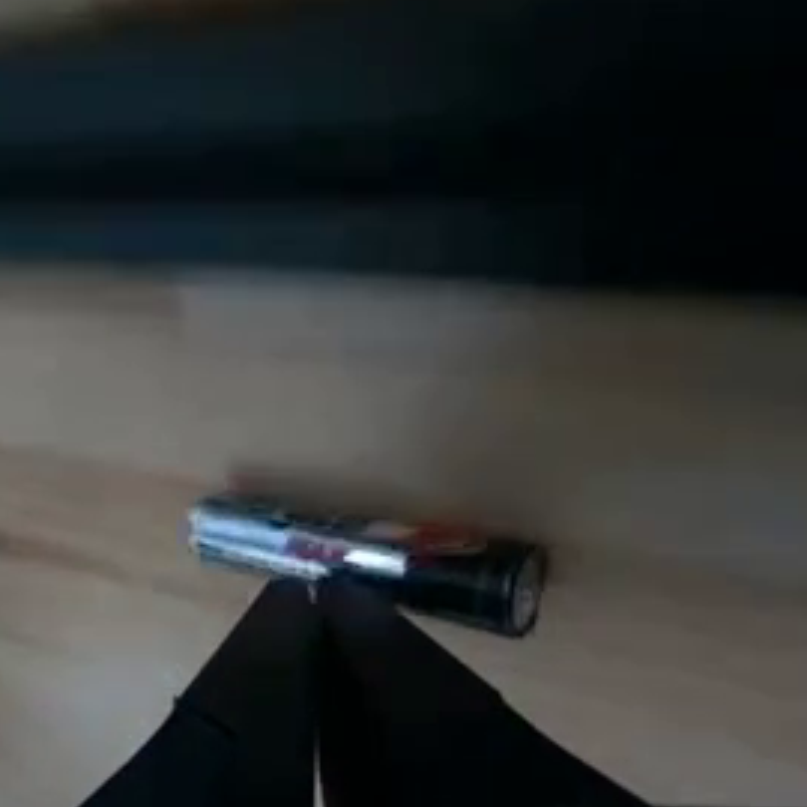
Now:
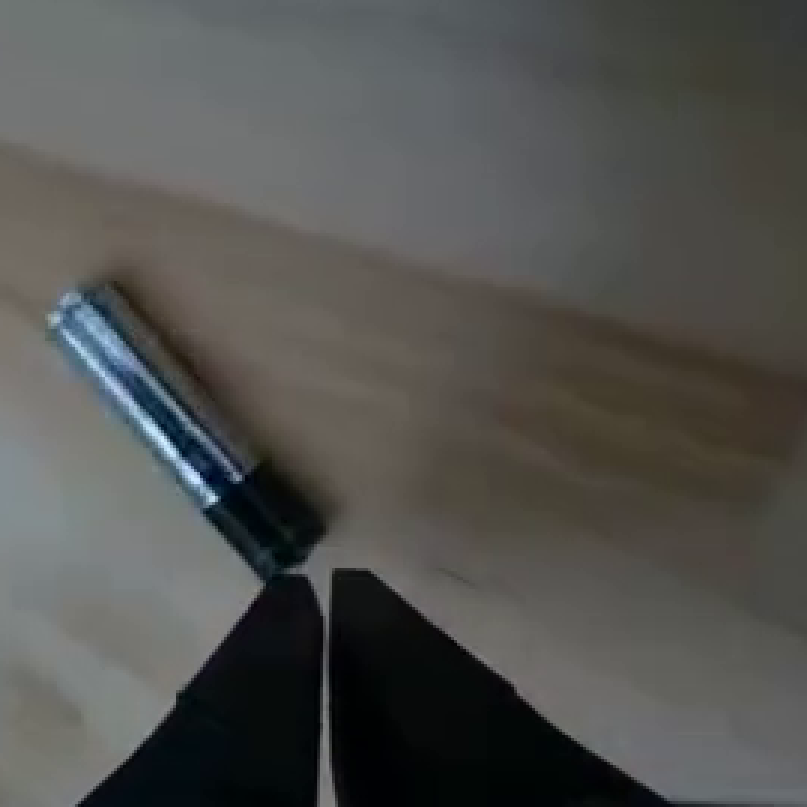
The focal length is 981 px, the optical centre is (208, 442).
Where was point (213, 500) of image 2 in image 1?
hidden
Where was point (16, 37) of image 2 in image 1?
[146, 394]
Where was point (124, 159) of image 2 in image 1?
[259, 480]
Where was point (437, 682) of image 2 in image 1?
on the gripper
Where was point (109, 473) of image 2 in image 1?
hidden
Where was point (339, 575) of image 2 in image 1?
on the gripper
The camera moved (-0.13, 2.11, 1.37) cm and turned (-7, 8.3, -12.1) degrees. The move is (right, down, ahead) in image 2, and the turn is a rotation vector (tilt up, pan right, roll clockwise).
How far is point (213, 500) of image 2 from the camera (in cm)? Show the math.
Match in image 1: hidden, so can't triangulate
Depth: about 12.1 cm
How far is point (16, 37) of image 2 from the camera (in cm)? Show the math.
Match in image 1: (146, 394)
Lens distortion: small
With the camera's turn undone = (146, 394) rotated by (7, -8.3, 12.1) degrees = (25, 243)
Shift in y = 243 - 37 = 206 px
Pixels from centre = 243 - 442 = -199 px
Depth = (focal length * move down - pixels from centre * move ahead) / shift = (981 * 2.11 - (-199) * 1.37) / 206 = (2069.91 - (-272.63)) / 206 = 2342.54 / 206 = 11.4 cm
